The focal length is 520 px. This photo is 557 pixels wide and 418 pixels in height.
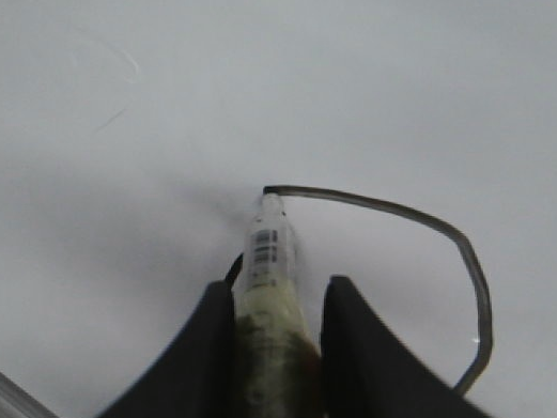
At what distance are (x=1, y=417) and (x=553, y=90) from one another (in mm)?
233

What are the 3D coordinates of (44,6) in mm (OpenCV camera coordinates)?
(-90, -78, 200)

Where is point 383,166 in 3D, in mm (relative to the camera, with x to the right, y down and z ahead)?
(35, -14, 172)

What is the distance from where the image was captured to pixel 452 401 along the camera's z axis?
0.244 feet

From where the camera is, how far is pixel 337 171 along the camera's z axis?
6.90 inches

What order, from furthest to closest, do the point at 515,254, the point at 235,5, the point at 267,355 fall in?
the point at 235,5 → the point at 515,254 → the point at 267,355

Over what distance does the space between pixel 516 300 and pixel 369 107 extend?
76 mm

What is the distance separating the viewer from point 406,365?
0.083 m

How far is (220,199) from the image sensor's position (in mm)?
185

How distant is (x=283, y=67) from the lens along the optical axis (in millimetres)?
179

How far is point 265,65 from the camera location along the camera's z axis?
0.592 ft

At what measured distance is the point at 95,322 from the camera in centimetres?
19.4

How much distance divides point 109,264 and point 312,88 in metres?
0.098

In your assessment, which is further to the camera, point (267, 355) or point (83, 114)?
point (83, 114)

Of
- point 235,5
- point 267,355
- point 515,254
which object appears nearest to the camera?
point 267,355

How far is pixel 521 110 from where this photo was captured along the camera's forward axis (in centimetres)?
16.6

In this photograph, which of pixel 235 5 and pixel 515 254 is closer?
pixel 515 254

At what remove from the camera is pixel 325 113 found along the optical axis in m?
0.176

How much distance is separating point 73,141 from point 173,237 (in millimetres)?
53

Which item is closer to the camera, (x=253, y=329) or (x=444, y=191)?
(x=253, y=329)

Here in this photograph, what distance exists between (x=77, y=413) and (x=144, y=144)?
0.341 feet

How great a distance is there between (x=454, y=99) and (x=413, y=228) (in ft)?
0.144

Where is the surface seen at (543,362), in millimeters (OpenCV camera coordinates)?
(80, 46, 161)
